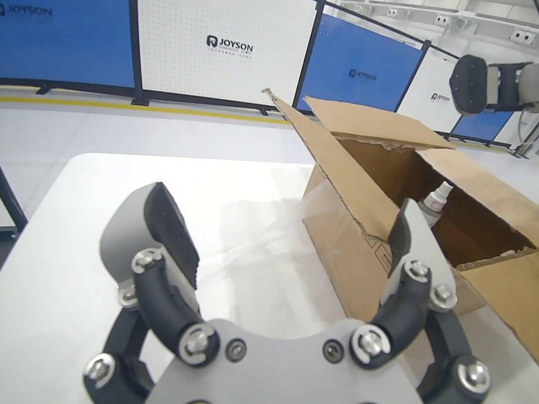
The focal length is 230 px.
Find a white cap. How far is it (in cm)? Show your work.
Pixel: (434, 201)
Edge pixels: (430, 208), (446, 182)
Size in pixels = √((446 - 430)² + (208 - 182)²) = 31 px
Physical size ≈ 4.6 cm
Distance = focal length × physical size / size in pixels = 230 × 4.6 / 31 = 34.1 cm
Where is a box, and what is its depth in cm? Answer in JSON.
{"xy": [512, 257], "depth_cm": 20.5}
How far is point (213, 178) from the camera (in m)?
0.444
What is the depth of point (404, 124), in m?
0.468
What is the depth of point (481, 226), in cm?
35.8
